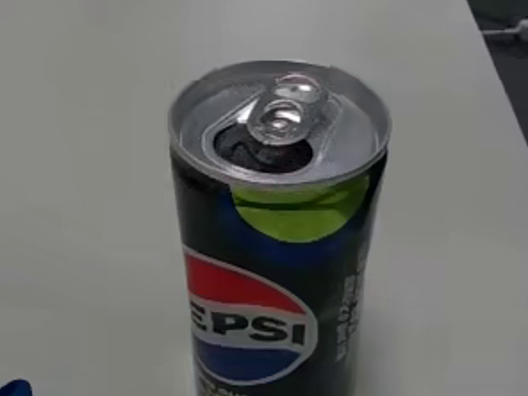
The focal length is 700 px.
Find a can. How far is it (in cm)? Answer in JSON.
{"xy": [275, 191], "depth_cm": 14.7}
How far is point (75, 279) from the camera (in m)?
0.261
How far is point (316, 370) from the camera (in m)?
0.190
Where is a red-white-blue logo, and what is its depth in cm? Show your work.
Pixel: (236, 327)
Endpoints: (192, 310), (310, 354)
Size in pixels = sqrt((310 - 192)^2 + (354 - 310)^2) = 126 px
Real size: about 3.3 cm
Depth = focal length * real size / size in pixels = 700 * 3.3 / 126 = 18.3 cm
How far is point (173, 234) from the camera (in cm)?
28.2
